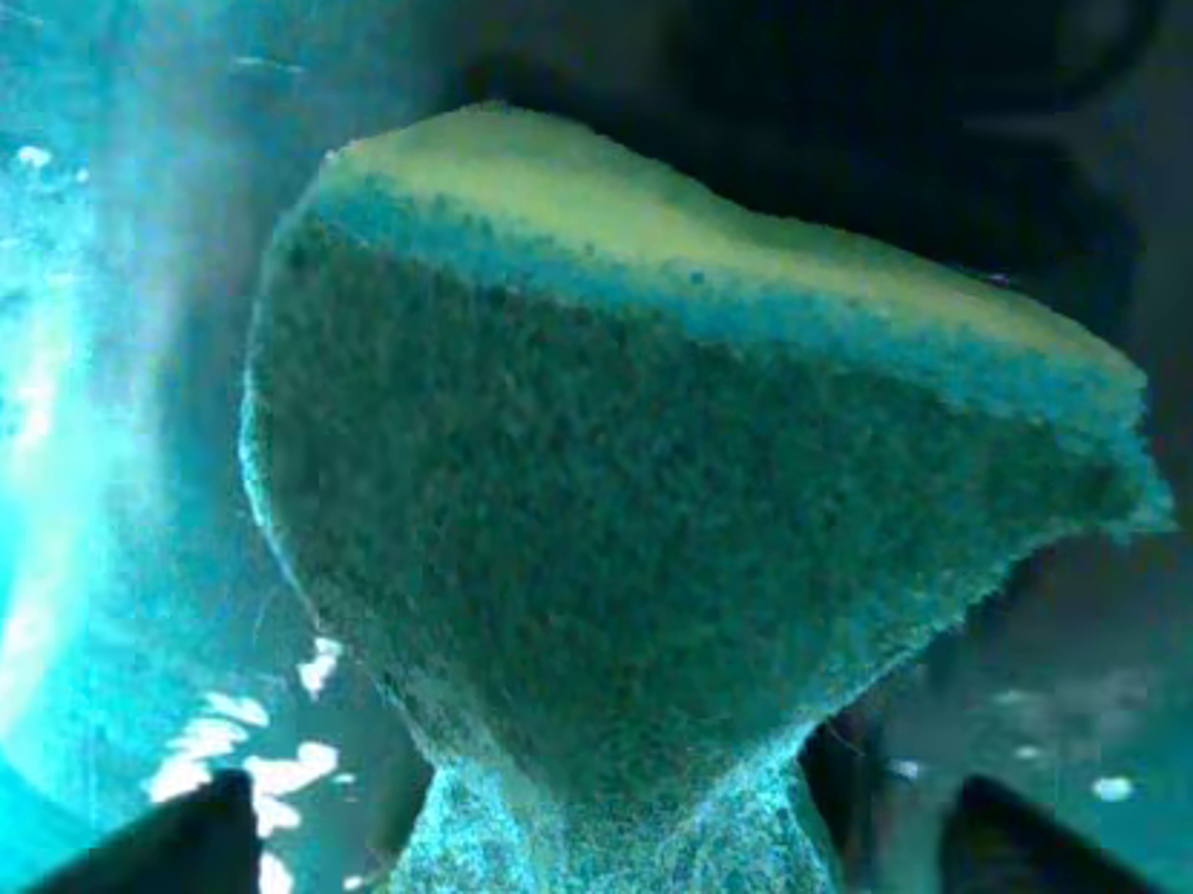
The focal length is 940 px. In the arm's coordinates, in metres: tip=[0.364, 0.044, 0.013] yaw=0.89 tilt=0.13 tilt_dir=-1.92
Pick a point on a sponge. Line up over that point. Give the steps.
Sponge: at (653, 550)
Spot straight below the gripper: (591, 822)
Offset right in the picture ≈ 0.006 m
Offset up in the picture ≈ 0.042 m
Picture right, in the arm's axes = (cos(yaw), sin(yaw)) = (cos(0.89), sin(0.89)) = (0.629, 0.777)
Picture up, in the arm's axes = (-sin(yaw), cos(yaw)) = (-0.777, 0.629)
Move = offset right × picture right + offset up × picture up = 0.006 × (0.629, 0.777) + 0.042 × (-0.777, 0.629) = (-0.029, 0.031) m
Target = tip + move = (0.364, 0.044) + (-0.029, 0.031) = (0.335, 0.075) m
Distance to move = √((-0.029)² + 0.031²) = 0.042 m
Lined up to begin with (within 0.02 m)? 0.042 ≥ 0.02, so no
